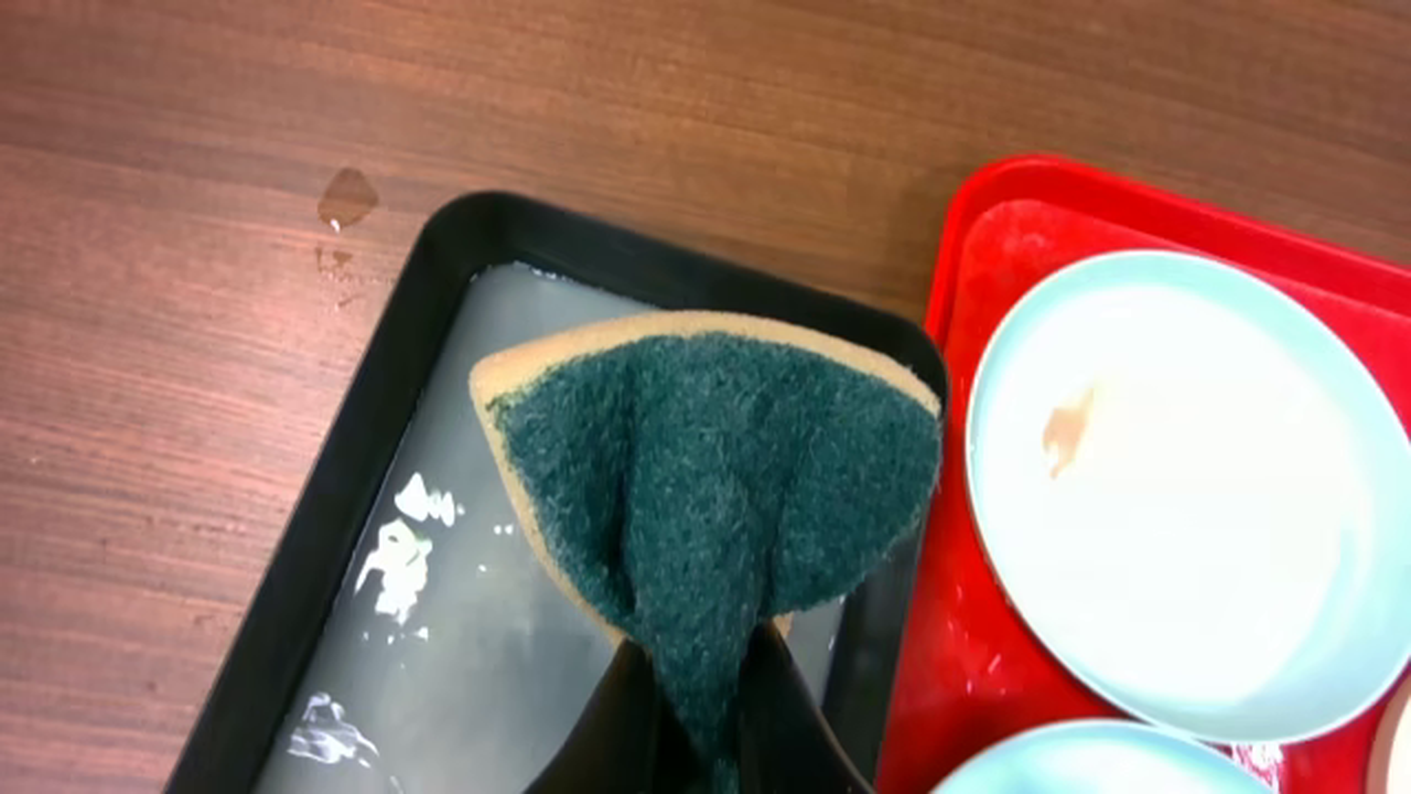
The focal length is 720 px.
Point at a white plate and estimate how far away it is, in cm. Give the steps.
Pixel: (1187, 453)
Edges: (1188, 256), (1188, 731)
Span in pixels = 731 - 256 = 475 px
Actual span ≈ 18.5 cm
Depth = focal length * actual span / span in pixels = 720 * 18.5 / 475 = 28.0 cm
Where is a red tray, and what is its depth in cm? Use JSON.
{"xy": [1041, 212], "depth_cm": 31.5}
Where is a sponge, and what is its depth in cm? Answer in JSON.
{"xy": [717, 442], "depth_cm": 7.9}
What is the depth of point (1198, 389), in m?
0.298
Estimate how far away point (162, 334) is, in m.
0.262
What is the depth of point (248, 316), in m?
0.267
